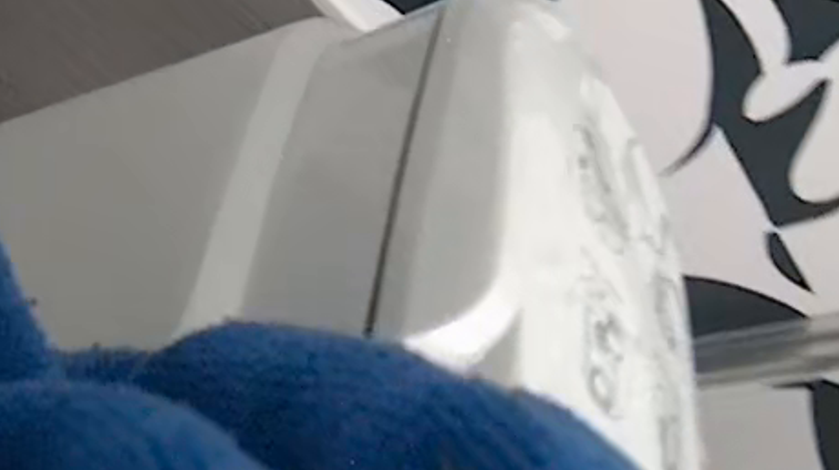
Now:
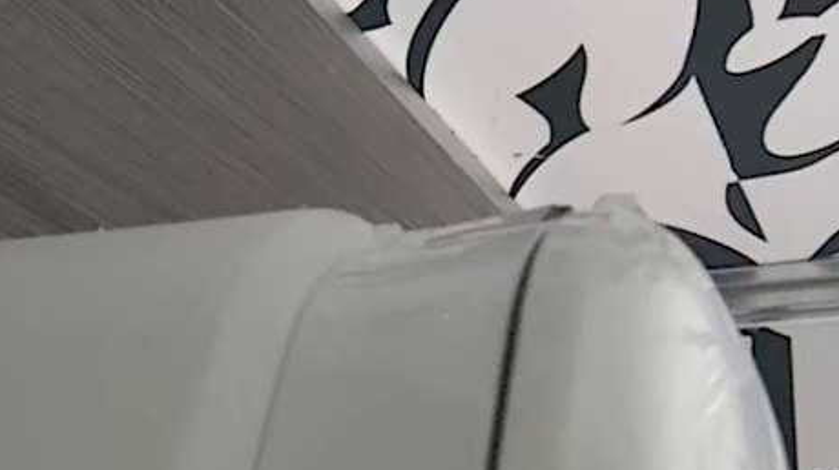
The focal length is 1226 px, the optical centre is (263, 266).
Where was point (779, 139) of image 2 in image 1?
[806, 184]
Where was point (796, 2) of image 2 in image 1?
[798, 48]
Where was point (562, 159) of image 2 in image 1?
hidden
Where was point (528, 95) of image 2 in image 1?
hidden
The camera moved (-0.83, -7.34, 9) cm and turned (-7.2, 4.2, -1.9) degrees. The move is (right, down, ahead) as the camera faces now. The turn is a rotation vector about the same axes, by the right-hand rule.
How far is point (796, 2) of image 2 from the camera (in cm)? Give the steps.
In image 1: (798, 48)
Lens distortion: small, but non-square pixels can throw off triangulation
Depth by eye: about 61.9 cm
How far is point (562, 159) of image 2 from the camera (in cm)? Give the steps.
In image 1: hidden, so can't triangulate
Depth by eye: about 78.9 cm
